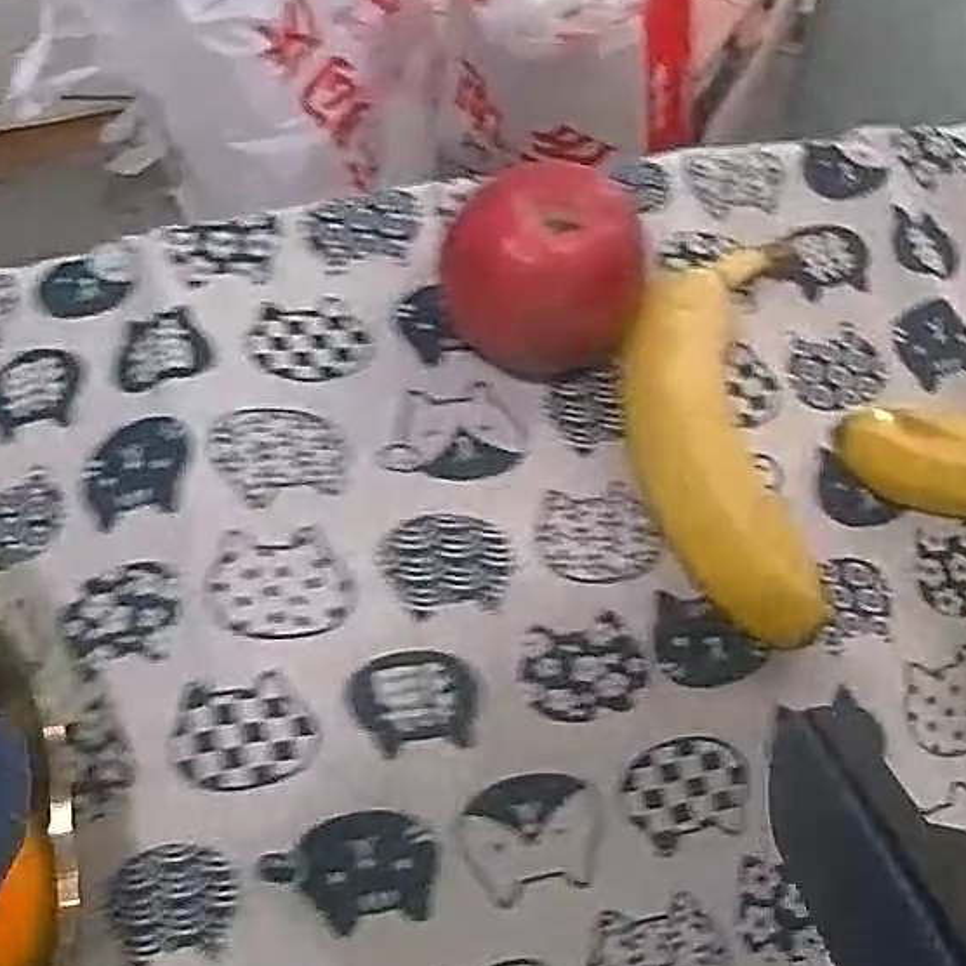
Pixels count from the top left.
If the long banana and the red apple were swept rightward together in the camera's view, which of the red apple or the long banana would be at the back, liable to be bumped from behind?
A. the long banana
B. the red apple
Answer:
B. the red apple
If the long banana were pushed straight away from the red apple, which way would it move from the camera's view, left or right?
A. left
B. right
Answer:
B. right
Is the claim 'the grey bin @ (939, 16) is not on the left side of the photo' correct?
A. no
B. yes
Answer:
B. yes
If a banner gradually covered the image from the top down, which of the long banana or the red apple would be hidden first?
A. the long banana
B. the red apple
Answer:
B. the red apple
